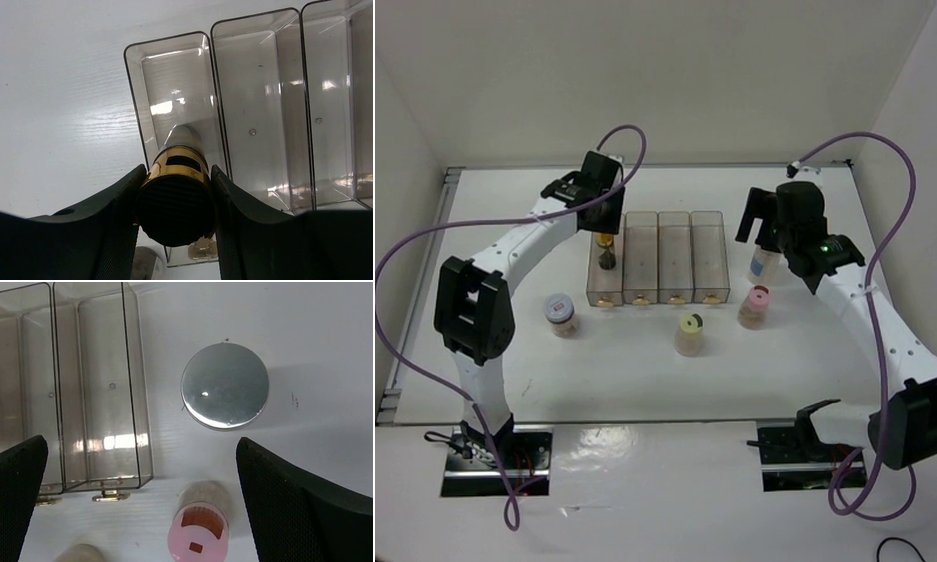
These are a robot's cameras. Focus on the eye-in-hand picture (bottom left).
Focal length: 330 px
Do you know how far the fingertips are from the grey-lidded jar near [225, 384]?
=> Approximately 8.8 cm.
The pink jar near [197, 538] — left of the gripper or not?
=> No
